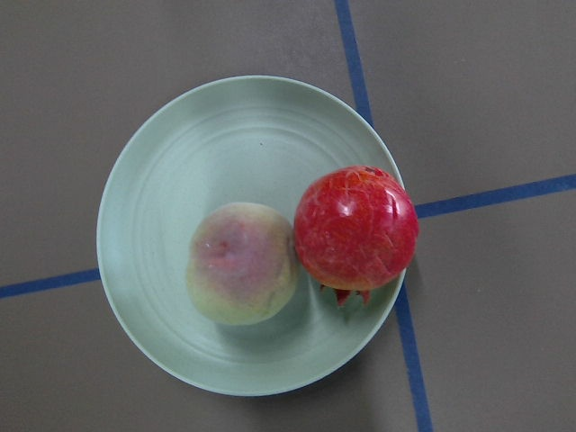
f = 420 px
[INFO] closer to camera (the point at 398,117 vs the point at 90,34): point at 398,117
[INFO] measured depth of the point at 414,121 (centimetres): 31.5
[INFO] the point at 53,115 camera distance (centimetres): 36.5
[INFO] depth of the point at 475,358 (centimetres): 29.4
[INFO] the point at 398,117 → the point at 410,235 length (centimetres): 11.5
